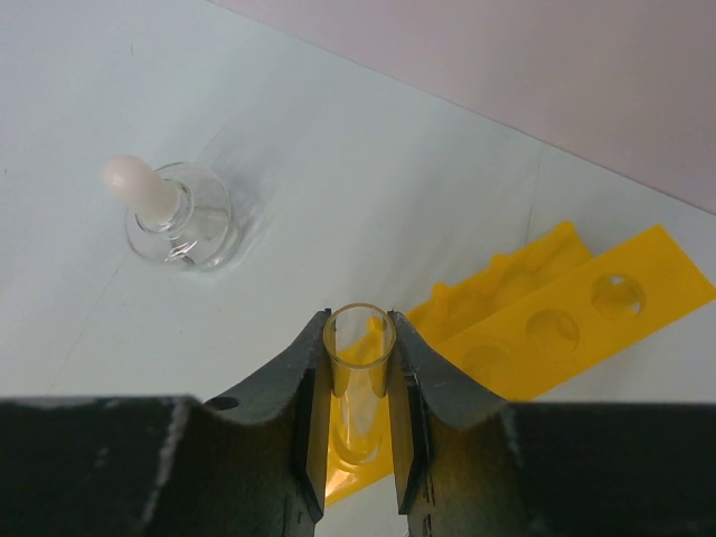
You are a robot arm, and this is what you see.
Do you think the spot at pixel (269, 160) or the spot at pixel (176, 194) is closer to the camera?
the spot at pixel (176, 194)
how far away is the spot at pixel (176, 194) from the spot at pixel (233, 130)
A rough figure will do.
5 in
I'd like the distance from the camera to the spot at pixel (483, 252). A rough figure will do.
12 in
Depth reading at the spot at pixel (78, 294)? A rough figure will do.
14 in
